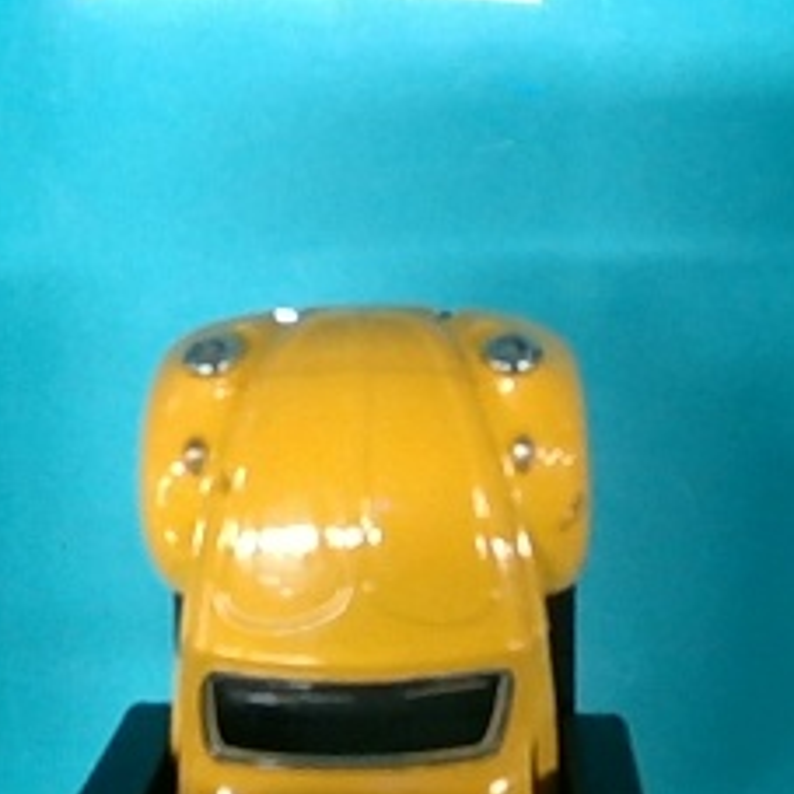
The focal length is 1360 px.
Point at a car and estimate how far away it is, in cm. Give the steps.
Position in the image: (362, 694)
Edges: (173, 727), (561, 727)
Size in pixels = 561 - 173 = 388 px
Actual size ≈ 3.8 cm
Depth = focal length × actual size / size in pixels = 1360 × 3.8 / 388 = 13.3 cm
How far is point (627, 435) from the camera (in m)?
0.259
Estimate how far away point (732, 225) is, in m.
0.251
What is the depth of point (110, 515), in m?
0.266
